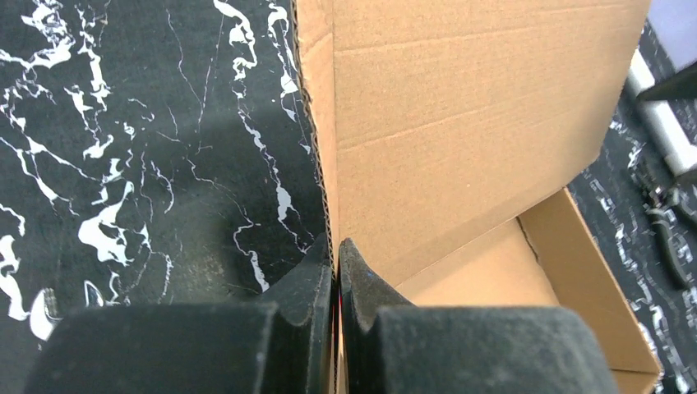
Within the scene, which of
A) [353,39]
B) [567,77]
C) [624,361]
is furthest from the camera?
[624,361]

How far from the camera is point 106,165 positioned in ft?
0.813

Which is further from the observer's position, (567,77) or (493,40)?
(567,77)

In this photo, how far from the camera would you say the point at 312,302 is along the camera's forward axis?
0.256 ft

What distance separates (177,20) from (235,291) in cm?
23.0

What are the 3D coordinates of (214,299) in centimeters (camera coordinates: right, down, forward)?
(-9.0, 7.0, 24.9)

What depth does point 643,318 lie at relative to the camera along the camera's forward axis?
0.401 meters

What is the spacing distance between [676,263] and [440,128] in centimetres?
46.1

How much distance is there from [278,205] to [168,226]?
0.081m

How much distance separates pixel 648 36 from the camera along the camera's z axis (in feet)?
1.944

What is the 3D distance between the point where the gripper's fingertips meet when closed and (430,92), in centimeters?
7.9

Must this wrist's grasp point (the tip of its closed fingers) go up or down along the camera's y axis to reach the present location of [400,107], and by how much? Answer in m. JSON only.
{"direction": "up", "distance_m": 0.058}

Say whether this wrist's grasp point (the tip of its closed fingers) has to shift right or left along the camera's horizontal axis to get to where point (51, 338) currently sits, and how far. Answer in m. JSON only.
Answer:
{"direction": "left", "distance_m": 0.024}

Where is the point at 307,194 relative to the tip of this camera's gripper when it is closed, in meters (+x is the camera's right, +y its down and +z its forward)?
(-0.026, -0.023, 0.147)

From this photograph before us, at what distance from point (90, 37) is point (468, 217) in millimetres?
307

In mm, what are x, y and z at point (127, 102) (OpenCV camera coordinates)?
(-161, -74, 264)

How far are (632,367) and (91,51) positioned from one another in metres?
0.526

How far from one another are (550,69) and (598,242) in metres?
0.291

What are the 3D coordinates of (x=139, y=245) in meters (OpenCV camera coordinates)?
(-0.139, 0.031, 0.242)

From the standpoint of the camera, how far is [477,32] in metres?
0.161

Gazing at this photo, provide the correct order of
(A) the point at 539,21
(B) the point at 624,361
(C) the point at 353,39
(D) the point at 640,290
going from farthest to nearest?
(D) the point at 640,290, (B) the point at 624,361, (A) the point at 539,21, (C) the point at 353,39

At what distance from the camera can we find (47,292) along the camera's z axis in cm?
21.7

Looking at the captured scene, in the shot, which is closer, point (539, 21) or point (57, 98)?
point (539, 21)

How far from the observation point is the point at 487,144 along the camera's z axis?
0.206 metres

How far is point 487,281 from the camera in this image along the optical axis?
0.335m

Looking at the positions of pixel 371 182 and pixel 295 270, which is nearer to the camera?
pixel 295 270

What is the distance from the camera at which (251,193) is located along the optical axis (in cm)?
27.9
